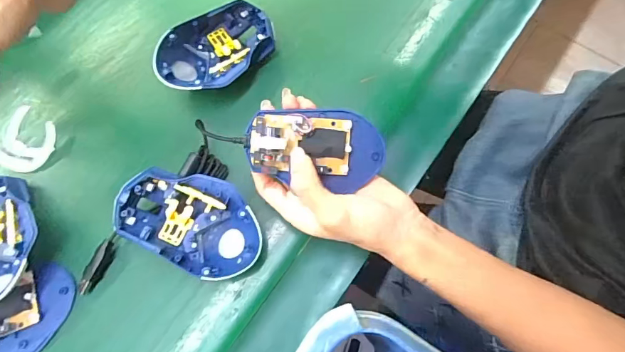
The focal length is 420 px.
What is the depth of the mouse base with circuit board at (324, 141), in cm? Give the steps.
Opposite edges: (246, 137), (385, 159)
Real size ~ 11.4 cm
Apparent size = sqrt((385 - 246)**2 + (159 - 137)**2) = 141 px
Depth = focal length * real size / apparent size = 420 * 11.4 / 141 = 34.0 cm
